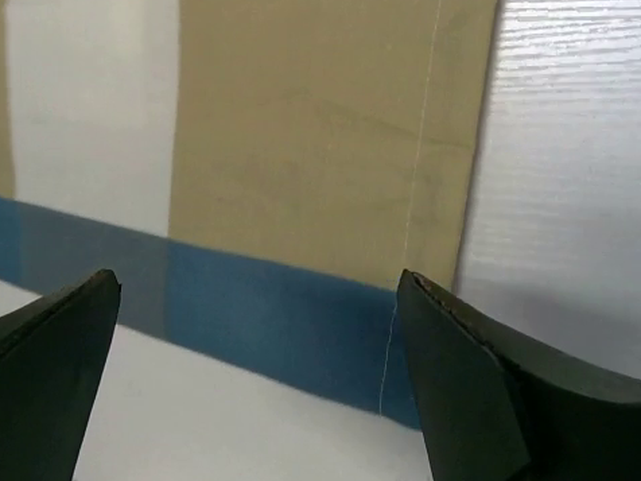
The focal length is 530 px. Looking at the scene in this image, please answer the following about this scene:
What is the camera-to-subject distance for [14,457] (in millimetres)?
90

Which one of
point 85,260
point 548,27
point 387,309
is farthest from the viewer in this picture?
point 85,260

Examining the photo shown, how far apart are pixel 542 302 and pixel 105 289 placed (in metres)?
0.154

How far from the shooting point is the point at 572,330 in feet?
0.655

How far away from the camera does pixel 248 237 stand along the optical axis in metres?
0.257

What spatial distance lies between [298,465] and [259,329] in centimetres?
7.3

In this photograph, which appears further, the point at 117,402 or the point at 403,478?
the point at 117,402

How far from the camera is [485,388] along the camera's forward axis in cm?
9.2

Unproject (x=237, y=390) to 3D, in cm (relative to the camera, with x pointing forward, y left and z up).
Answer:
(27.9, 4.4, -7.9)

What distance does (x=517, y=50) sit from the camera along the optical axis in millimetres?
189

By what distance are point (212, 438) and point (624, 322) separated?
0.699 ft

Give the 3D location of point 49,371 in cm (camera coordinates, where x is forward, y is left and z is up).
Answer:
(10.3, 5.5, -2.7)

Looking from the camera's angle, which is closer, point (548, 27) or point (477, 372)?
point (477, 372)

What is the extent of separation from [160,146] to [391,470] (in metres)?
0.195

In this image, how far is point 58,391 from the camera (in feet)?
0.354

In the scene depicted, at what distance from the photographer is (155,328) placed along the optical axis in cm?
29.9

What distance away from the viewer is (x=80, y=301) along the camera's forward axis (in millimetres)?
119

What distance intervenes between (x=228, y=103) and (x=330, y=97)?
54 millimetres

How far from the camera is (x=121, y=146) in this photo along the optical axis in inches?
11.17

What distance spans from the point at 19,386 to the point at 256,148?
170 millimetres

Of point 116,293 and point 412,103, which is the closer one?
point 116,293

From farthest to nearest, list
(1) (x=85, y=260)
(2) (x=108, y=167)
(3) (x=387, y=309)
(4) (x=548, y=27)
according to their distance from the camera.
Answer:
1. (1) (x=85, y=260)
2. (2) (x=108, y=167)
3. (3) (x=387, y=309)
4. (4) (x=548, y=27)

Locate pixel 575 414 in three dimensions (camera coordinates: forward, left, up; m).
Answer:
(0.065, -0.030, -0.021)
